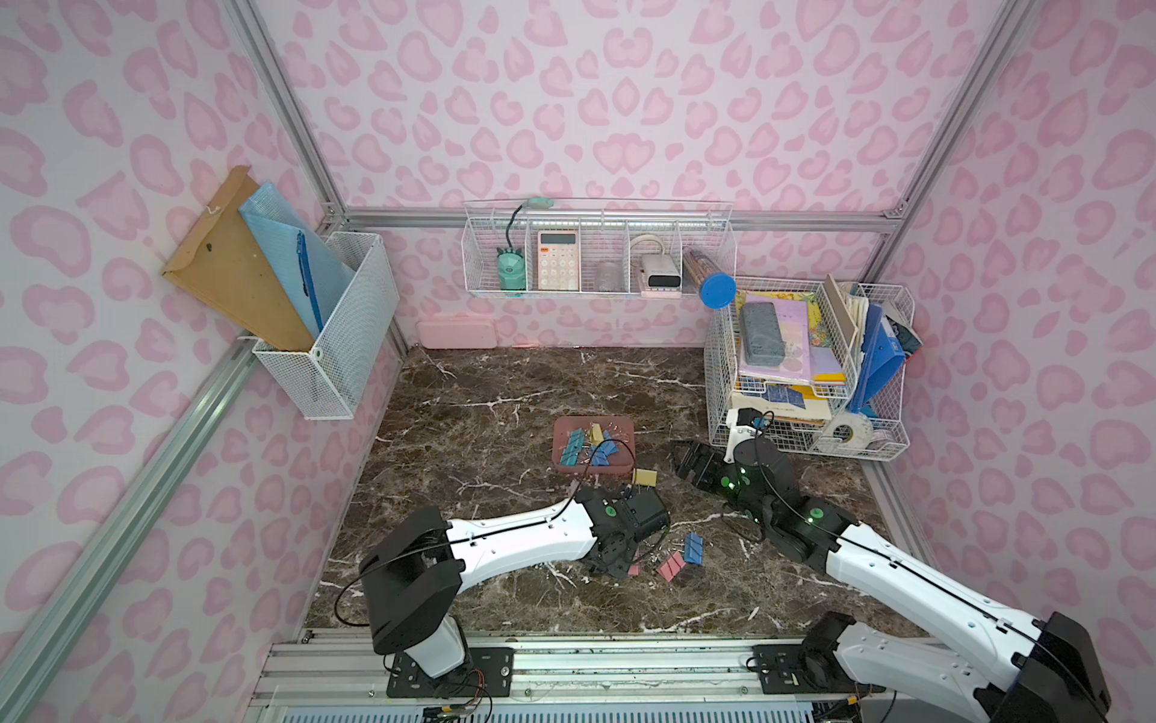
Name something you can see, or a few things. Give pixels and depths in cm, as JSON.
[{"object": "grey pencil case", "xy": [763, 344], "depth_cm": 88.1}, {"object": "clear glass jar", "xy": [609, 276], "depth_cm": 97.1}, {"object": "pink white small device", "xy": [660, 274], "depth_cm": 89.9}, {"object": "white calculator", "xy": [558, 263], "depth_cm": 96.9}, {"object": "brown paper envelope", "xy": [223, 259], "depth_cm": 67.9}, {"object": "white tape roll", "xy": [850, 431], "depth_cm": 98.3}]
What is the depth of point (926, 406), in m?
0.953
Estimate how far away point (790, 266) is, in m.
1.080
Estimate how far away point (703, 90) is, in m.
0.808
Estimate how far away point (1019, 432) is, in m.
0.746
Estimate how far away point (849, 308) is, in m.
0.890
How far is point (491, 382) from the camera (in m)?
1.171
